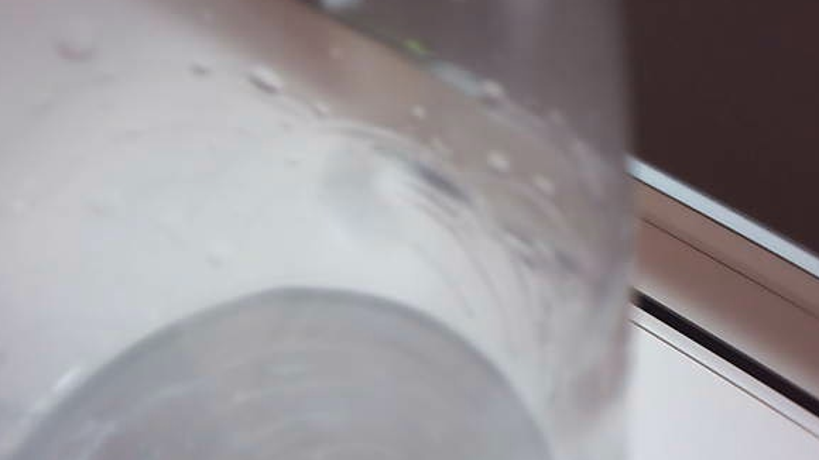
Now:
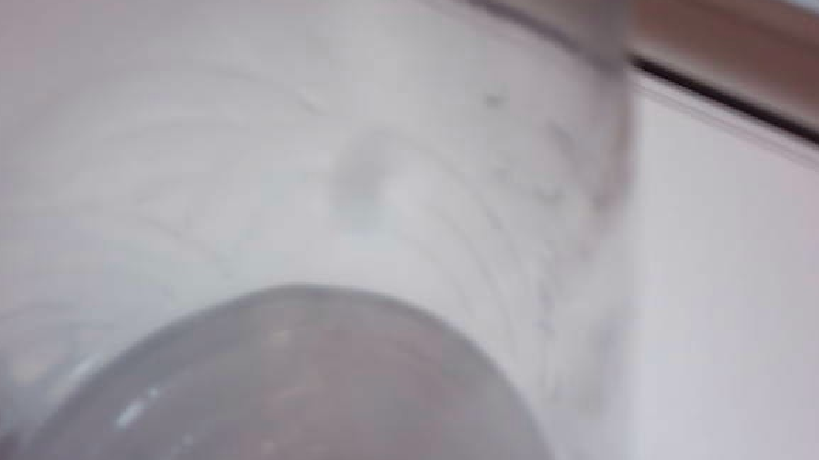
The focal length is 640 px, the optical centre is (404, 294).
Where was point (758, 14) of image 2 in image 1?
[668, 220]
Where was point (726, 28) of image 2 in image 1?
[638, 230]
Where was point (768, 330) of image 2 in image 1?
out of view
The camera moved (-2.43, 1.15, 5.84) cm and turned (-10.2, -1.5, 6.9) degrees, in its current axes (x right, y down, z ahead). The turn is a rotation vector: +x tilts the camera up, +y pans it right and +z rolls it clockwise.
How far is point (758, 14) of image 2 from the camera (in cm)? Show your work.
Same point in image 1: (668, 220)
Lens distortion: small
With the camera's turn undone = (668, 220) rotated by (10.2, 1.5, -6.9) degrees = (681, 65)
Parallax in x = 681 - 758 = -77 px
Pixels from centre = 681 - 404 = 277 px
Depth = (focal length · move right - pixels from centre · move ahead) / parallax = (640 · (-2.43) - 277 · 5.84) / (-77) = (-1555.2 - 1617.68) / (-77) = -3172.88 / (-77) = 41.2 cm
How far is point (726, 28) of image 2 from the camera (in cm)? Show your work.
Same point in image 1: (638, 230)
Lens distortion: small
With the camera's turn undone = (638, 230) rotated by (10.2, 1.5, -6.9) degrees = (650, 80)
Parallax in x = 650 - 726 = -76 px
Pixels from centre = 650 - 404 = 246 px
Depth = (focal length · move right - pixels from centre · move ahead) / parallax = (640 · (-2.43) - 246 · 5.84) / (-76) = (-1555.2 - 1436.64) / (-76) = -2991.84 / (-76) = 39.4 cm
